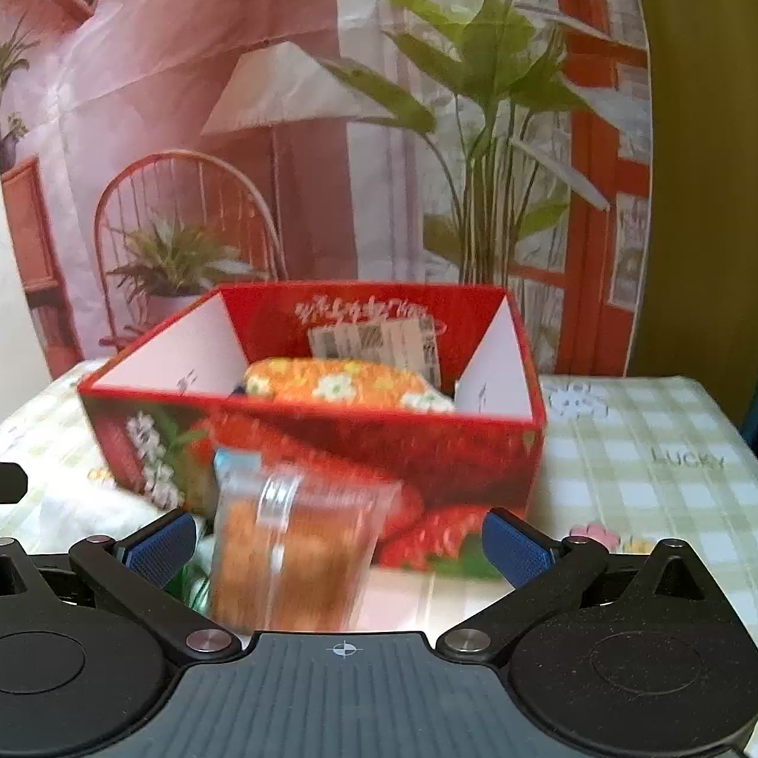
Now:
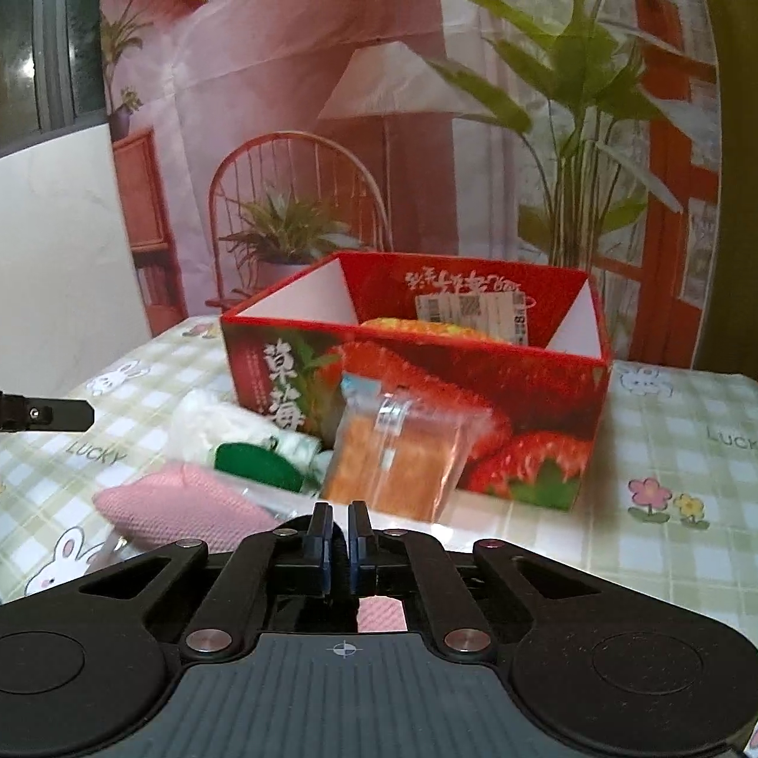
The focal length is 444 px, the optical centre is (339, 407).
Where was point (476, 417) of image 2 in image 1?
[380, 494]
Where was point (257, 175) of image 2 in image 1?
[140, 202]
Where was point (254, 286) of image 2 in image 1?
[146, 322]
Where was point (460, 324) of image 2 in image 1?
[361, 359]
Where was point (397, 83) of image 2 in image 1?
[286, 89]
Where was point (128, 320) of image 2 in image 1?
[27, 365]
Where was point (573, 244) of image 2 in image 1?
[486, 253]
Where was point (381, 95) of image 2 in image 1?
[268, 102]
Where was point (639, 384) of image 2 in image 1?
[571, 404]
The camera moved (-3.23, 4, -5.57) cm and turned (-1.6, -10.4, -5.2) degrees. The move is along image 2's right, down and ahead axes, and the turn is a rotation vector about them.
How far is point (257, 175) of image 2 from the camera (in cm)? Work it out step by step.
In image 1: (140, 202)
Lens distortion: too large to triangulate
Depth ~ 74.9 cm
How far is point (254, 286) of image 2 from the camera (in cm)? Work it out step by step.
In image 1: (146, 322)
Lens distortion: too large to triangulate
Depth ~ 89.3 cm
